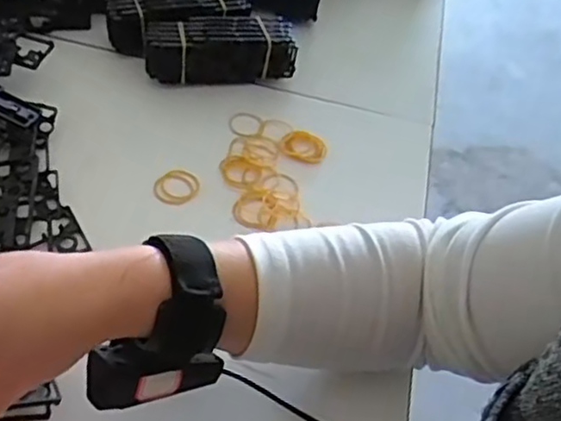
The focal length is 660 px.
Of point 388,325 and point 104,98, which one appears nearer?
point 388,325

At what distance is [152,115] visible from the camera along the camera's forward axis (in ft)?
1.811

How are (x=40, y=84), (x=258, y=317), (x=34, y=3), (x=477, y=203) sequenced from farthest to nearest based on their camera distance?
(x=477, y=203) > (x=34, y=3) > (x=40, y=84) > (x=258, y=317)

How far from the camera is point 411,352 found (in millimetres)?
387

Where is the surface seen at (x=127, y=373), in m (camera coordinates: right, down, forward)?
(-0.080, 0.085, 0.343)

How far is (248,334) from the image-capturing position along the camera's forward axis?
1.137 feet

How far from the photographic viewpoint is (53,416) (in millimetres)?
368

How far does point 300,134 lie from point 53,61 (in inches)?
8.76

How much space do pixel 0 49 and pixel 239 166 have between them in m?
0.216

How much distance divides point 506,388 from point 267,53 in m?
0.376

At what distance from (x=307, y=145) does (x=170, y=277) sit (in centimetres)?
26.6

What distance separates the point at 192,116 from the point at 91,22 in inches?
6.43

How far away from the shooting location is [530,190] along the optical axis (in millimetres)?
1827

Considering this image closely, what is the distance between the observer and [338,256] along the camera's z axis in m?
0.360

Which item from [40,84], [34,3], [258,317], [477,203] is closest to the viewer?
[258,317]

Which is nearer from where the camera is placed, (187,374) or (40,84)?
(187,374)

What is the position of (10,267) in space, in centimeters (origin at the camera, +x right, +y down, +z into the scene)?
(-12.9, 2.7, 31.4)

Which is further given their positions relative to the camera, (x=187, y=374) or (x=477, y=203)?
(x=477, y=203)

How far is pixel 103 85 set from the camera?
1.847 feet

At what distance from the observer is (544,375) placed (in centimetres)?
27.0

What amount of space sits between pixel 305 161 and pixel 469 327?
0.779ft

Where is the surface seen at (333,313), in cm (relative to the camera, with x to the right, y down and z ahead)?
(2.8, 5.5, 35.7)

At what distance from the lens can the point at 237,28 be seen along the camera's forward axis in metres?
0.585
